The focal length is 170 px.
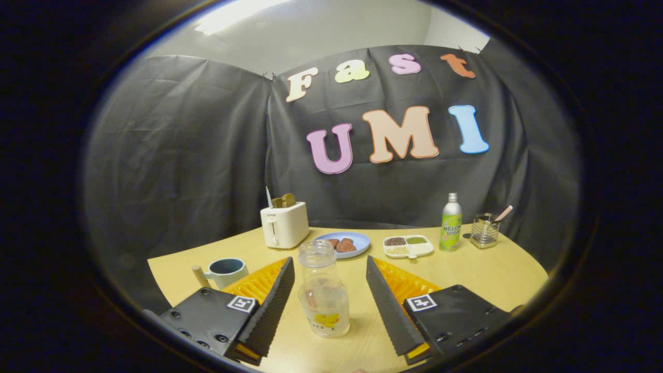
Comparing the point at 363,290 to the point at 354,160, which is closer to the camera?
the point at 363,290

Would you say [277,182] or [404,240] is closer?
[404,240]

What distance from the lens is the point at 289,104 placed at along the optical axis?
1051 mm

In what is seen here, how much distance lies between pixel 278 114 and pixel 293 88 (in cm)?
26.3

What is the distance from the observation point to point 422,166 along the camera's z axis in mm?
714

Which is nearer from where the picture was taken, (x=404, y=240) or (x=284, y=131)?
(x=404, y=240)

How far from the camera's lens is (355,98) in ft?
2.719

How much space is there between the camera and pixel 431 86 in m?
0.623

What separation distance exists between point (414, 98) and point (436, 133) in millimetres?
255

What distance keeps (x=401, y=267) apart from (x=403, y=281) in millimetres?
326

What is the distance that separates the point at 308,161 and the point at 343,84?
61.3 cm

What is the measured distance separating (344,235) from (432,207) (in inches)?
17.84

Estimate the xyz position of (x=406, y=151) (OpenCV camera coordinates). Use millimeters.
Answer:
(342, -231, 740)

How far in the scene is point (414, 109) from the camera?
27.30 inches

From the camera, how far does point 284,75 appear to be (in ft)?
3.502

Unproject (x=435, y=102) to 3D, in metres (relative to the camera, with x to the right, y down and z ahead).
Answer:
(0.513, -0.529, 0.633)

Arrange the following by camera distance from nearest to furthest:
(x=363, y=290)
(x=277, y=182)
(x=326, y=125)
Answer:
(x=363, y=290) < (x=326, y=125) < (x=277, y=182)

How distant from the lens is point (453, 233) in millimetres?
373

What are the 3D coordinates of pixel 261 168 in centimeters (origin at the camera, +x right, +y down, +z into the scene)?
(-53.2, -20.6, 112.9)

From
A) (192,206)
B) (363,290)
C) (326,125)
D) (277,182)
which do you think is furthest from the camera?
(277,182)

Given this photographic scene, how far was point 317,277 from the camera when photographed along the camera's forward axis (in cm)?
13.5

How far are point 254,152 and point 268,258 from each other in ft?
2.968

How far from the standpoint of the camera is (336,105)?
88.7cm
